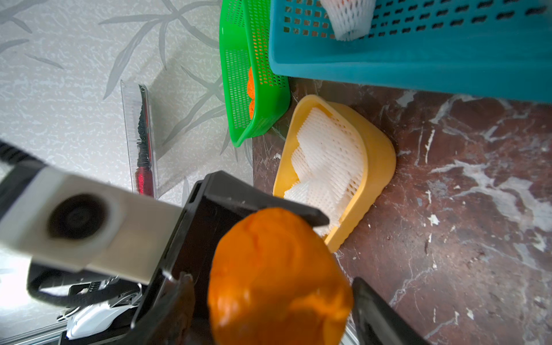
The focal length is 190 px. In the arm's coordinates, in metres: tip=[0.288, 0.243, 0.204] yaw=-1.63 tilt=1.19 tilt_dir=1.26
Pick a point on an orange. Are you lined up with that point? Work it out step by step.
Orange: pixel (280, 295)
Spot straight below the gripper: (480, 215)
Error right in the picture: about 0.021 m, after correcting for the viewing angle (in raw pixels, the point is left of the landing spot)
Error up in the picture: about 0.014 m, after correcting for the viewing angle (in raw pixels, the point is below the landing spot)
Picture right, in the arm's axes = (cos(yaw), sin(yaw)) = (cos(-1.63), sin(-1.63)) = (-0.059, -0.998)
Picture up, in the arm's axes = (-sin(yaw), cos(yaw)) = (0.998, -0.059)
Move = error right * picture right + error up * picture up = 0.021 * (-0.059, -0.998) + 0.014 * (0.998, -0.059) = (0.013, -0.022) m
Target = tip + move = (0.288, 0.243) + (0.013, -0.022) = (0.301, 0.221) m
Distance to move = sqrt(0.013^2 + (-0.022)^2) = 0.026 m
Lined up (within 0.02 m)? 0.026 >= 0.02, so no
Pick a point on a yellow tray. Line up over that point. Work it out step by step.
Yellow tray: pixel (378, 151)
Spot straight below the gripper: (480, 215)
Error right in the picture: about -0.071 m
Error up in the picture: about 0.046 m
Picture right, in the arm's axes = (cos(yaw), sin(yaw)) = (cos(-1.63), sin(-1.63)) = (-0.059, -0.998)
Picture up, in the arm's axes = (-sin(yaw), cos(yaw)) = (0.998, -0.059)
Move = error right * picture right + error up * picture up = -0.071 * (-0.059, -0.998) + 0.046 * (0.998, -0.059) = (0.050, 0.068) m
Target = tip + move = (0.288, 0.243) + (0.050, 0.068) = (0.338, 0.311) m
Distance to move = sqrt(0.050^2 + 0.068^2) = 0.084 m
Lined up already (within 0.02 m)? 0.084 >= 0.02, so no
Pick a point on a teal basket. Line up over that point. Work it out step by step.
Teal basket: pixel (474, 47)
Spot straight below the gripper: (480, 215)
Error right in the picture: about -0.027 m
Error up in the picture: about 0.131 m
Picture right, in the arm's axes = (cos(yaw), sin(yaw)) = (cos(-1.63), sin(-1.63)) = (-0.059, -0.998)
Picture up, in the arm's axes = (-sin(yaw), cos(yaw)) = (0.998, -0.059)
Move = error right * picture right + error up * picture up = -0.027 * (-0.059, -0.998) + 0.131 * (0.998, -0.059) = (0.132, 0.019) m
Target = tip + move = (0.288, 0.243) + (0.132, 0.019) = (0.420, 0.262) m
Distance to move = sqrt(0.132^2 + 0.019^2) = 0.133 m
Lined up already (within 0.02 m)? 0.133 >= 0.02, so no
